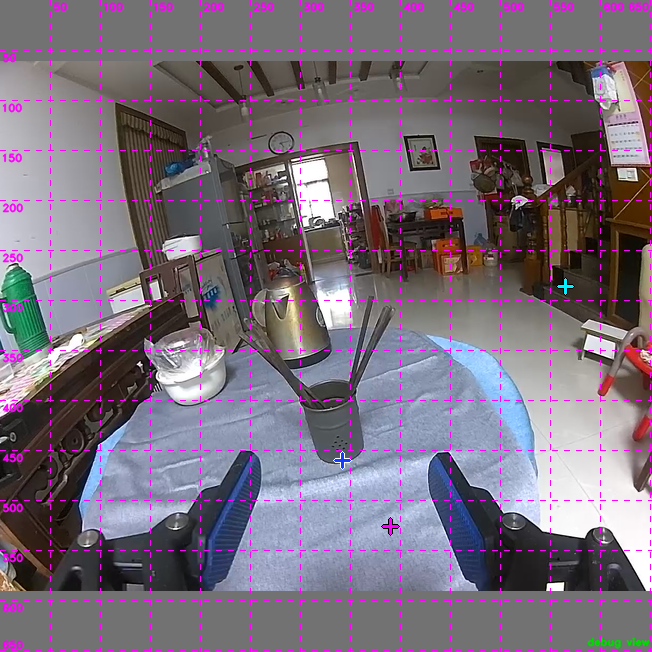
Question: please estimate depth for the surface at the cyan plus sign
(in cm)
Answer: 239.6 cm

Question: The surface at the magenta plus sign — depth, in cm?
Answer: 31.8 cm

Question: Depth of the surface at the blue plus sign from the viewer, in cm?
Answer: 43.9 cm

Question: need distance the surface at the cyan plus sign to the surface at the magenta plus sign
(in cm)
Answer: 302.0 cm

